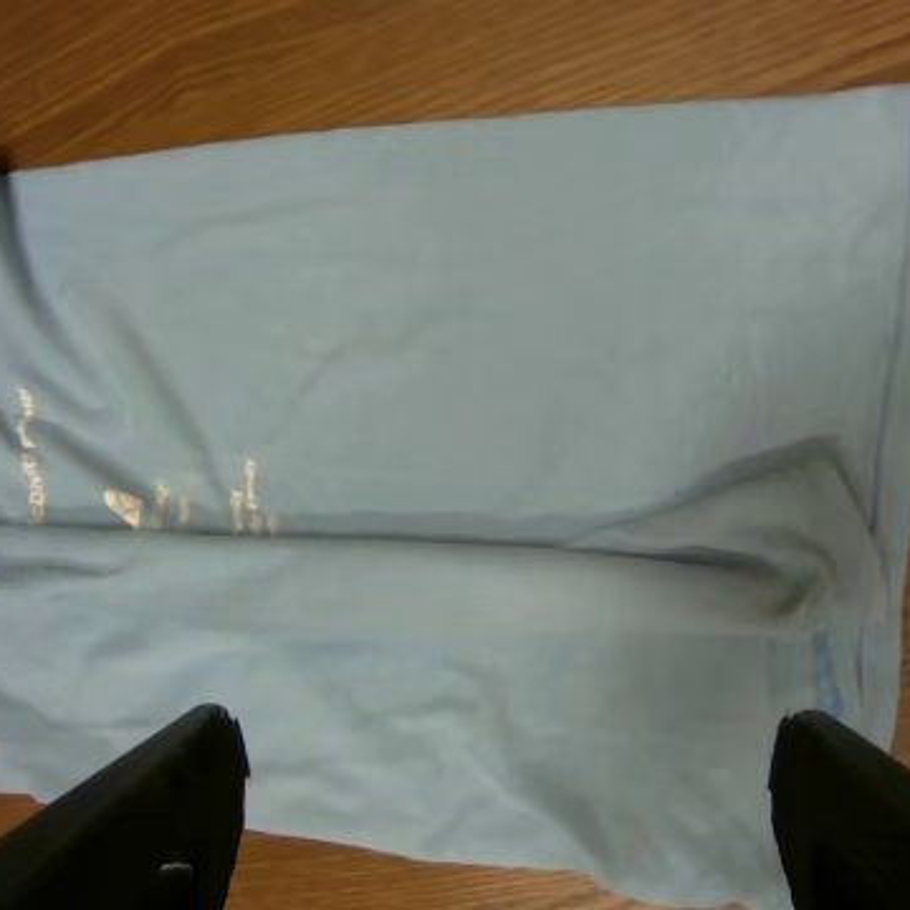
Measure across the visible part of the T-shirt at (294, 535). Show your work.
Physical span ≈ 30.3 cm
Edges: (269, 829), (329, 131)
Span in pixels = sqrt((329 - 269)^2 + (829 - 131)^2) = 701 px
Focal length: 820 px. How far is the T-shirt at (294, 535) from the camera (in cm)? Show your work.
Distance = focal length * physical span / span in pixels = 820 * 30.3 / 701 = 35.4 cm
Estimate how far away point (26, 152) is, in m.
0.366
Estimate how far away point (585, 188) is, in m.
0.306
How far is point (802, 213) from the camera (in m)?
0.288
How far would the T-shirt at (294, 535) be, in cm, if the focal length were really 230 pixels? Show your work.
Distance = focal length * physical span / span in pixels = 230 * 30.3 / 701 = 9.9 cm
